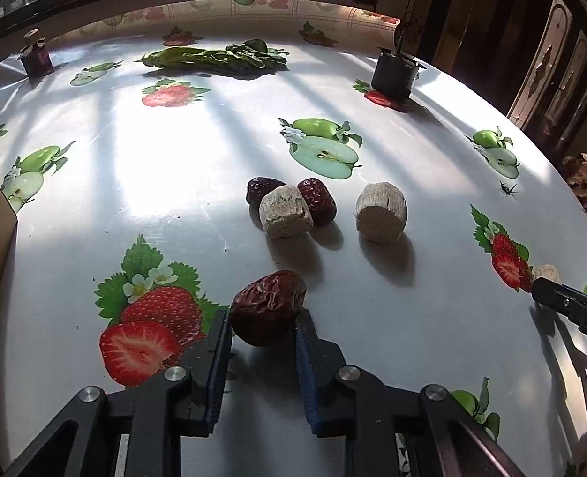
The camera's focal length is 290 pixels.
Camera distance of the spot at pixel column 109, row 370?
10.5 cm.
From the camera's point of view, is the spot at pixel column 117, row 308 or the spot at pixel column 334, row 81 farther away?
The spot at pixel column 334, row 81.
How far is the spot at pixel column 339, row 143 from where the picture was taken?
24.5 cm.
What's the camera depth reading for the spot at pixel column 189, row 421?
5.9 cm.
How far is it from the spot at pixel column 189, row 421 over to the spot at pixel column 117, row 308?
9.2 cm.
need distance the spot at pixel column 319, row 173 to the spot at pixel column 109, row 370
18.7 cm.
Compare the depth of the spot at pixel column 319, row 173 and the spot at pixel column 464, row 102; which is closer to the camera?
The spot at pixel column 319, row 173.
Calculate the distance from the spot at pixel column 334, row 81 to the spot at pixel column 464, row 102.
22.7 cm.
